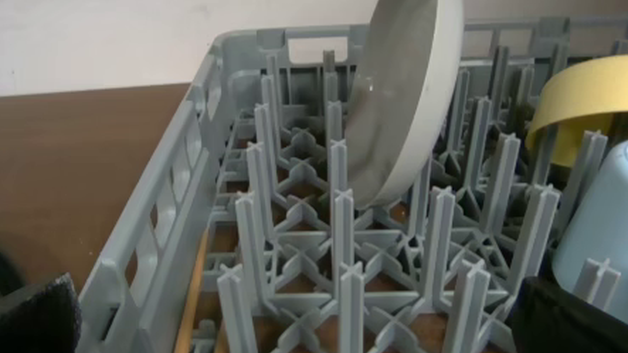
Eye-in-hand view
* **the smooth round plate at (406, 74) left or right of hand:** right
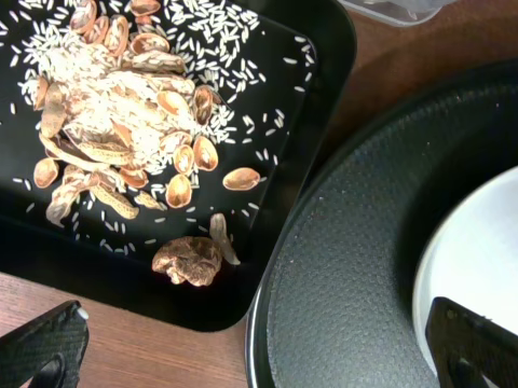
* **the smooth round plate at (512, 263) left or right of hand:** right
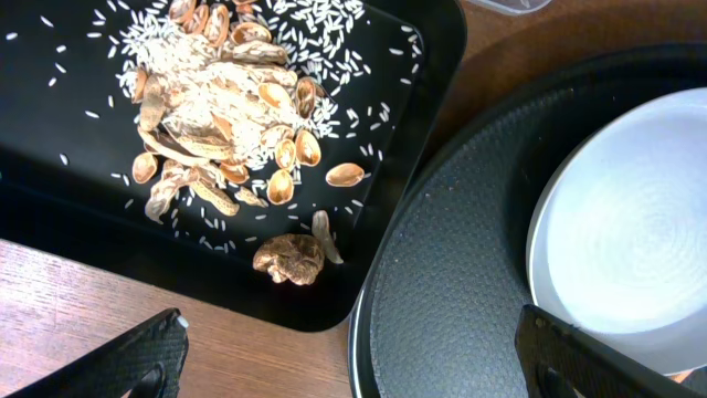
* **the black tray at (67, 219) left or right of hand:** left
